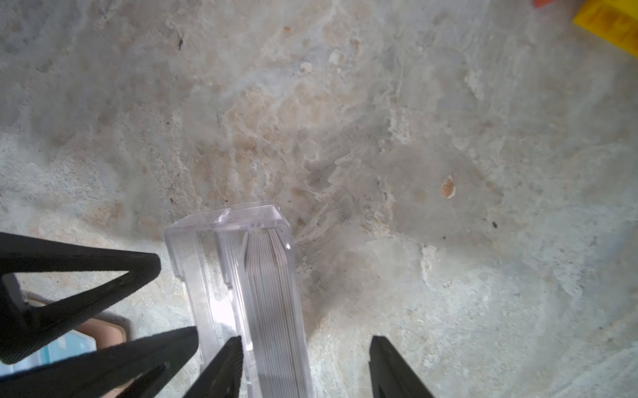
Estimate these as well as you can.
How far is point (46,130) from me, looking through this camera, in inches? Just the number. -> 6.5
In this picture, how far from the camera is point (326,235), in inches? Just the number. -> 6.0
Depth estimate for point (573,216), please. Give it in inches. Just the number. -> 5.4
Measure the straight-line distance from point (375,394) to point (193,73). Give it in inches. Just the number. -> 7.4
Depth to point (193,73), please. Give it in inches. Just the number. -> 5.9
